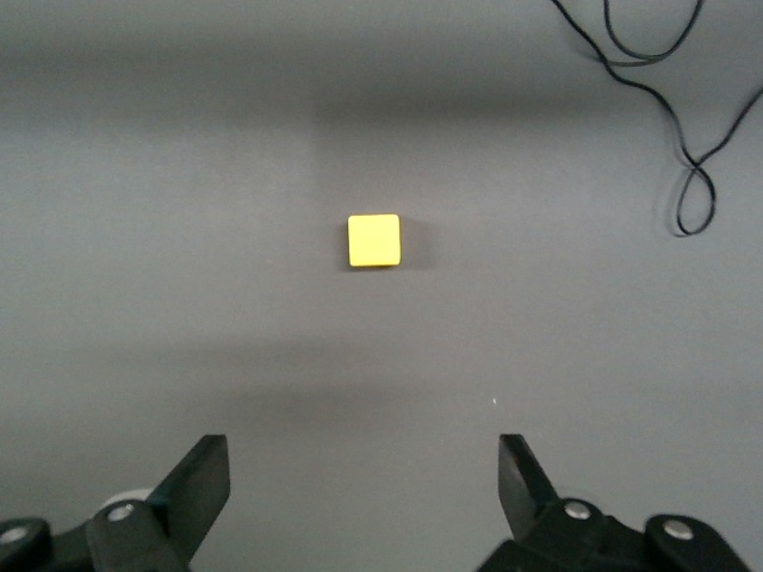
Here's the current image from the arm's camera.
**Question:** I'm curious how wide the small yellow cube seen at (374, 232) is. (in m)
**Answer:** Probably around 0.05 meters.

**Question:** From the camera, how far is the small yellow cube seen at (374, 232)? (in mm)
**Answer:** About 456 millimeters.

